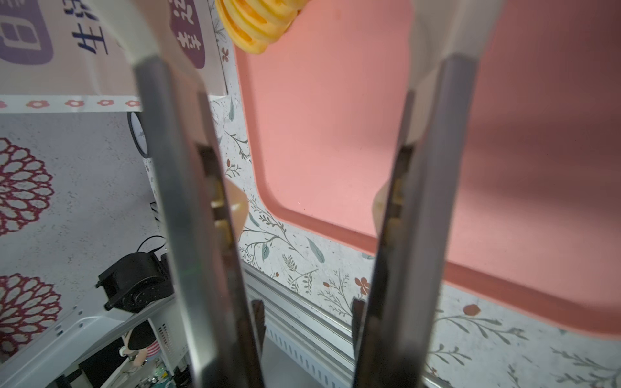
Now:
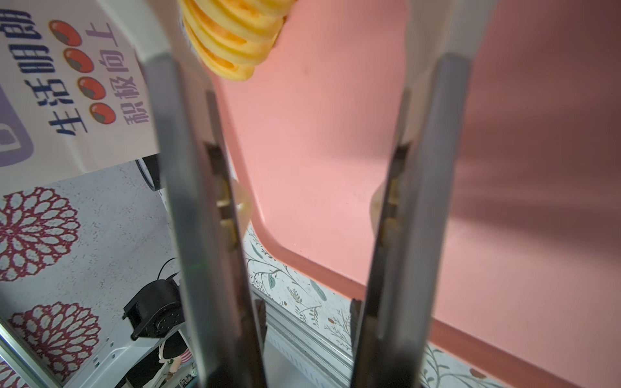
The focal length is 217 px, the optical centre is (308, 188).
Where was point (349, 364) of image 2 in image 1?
[342, 333]
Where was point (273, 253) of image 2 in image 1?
[274, 213]
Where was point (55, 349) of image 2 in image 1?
[6, 326]
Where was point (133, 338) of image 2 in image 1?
[107, 307]
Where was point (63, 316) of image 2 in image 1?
[20, 290]
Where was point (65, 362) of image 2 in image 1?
[15, 343]
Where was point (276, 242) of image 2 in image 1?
[278, 203]
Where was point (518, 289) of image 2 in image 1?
[517, 210]
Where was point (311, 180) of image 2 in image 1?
[327, 129]
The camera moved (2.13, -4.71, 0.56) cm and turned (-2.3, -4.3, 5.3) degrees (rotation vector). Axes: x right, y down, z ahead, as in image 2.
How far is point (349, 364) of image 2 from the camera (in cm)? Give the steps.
Same point in image 1: (342, 333)
Lens distortion: small, but non-square pixels can throw off triangulation
Estimated depth ≈ 23.8 cm
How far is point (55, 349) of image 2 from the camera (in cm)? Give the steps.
Same point in image 1: (6, 326)
Lens distortion: small, but non-square pixels can throw off triangulation
Estimated depth ≈ 53.7 cm
